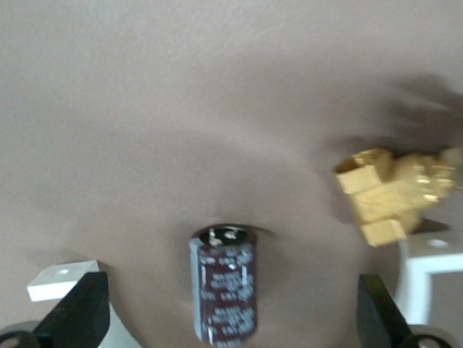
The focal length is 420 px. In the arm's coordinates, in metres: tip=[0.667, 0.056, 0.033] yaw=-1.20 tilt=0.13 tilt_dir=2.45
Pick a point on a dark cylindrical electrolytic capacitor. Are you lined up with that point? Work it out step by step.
Dark cylindrical electrolytic capacitor: pixel (223, 249)
Spot straight below the gripper: (238, 279)
Error right in the image ~ -0.007 m
Error up in the image ~ 0.013 m
Image right, in the arm's axes = (cos(yaw), sin(yaw)) = (cos(-1.20), sin(-1.20)) = (0.362, -0.932)
Image up, in the arm's axes = (-sin(yaw), cos(yaw)) = (0.932, 0.362)
Move = error right * image right + error up * image up = -0.007 * (0.362, -0.932) + 0.013 * (0.932, 0.362) = (0.010, 0.011) m
Target = tip + move = (0.667, 0.056) + (0.010, 0.011) = (0.677, 0.067) m
Length of the move = sqrt(0.010**2 + 0.011**2) = 0.015 m
Lined up (within 0.02 m)? 0.015 < 0.02, so yes
